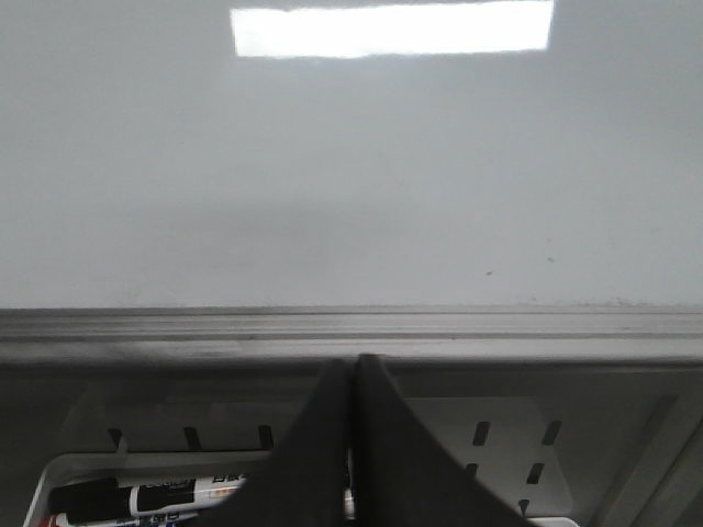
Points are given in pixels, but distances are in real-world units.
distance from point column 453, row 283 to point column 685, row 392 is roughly 9.0 cm
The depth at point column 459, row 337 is 18.0 cm.
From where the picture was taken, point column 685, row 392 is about 19.0 cm away.
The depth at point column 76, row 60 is 19.4 cm.
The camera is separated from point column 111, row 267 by 18.9 cm.
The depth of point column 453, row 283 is 19.0 cm.
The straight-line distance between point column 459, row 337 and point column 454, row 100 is 8.5 cm.
